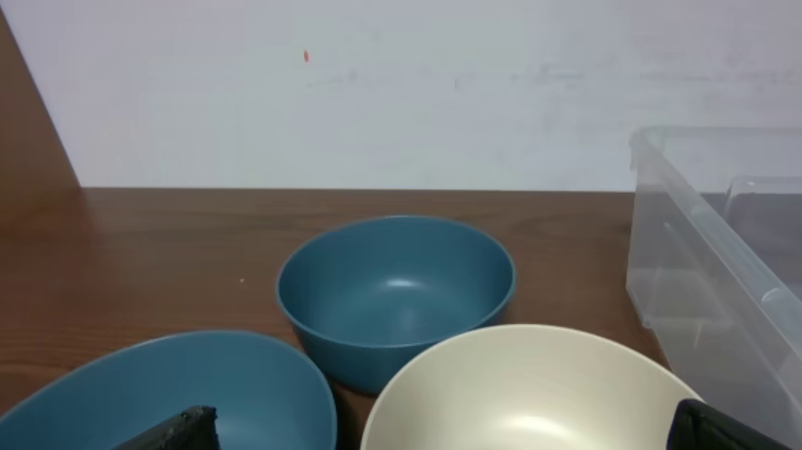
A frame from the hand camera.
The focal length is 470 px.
Q1. fingertips to the container seen at (794, 337), forward component along the approach axis only, in m? Roughly is fine. Digits only.
A1. 0.07

Q2. My fingers vs the container seen at (794, 337): how far apart, left to right, in m? Roughly is fine. Digits only. Use signs: + is right.
A2. 0.13

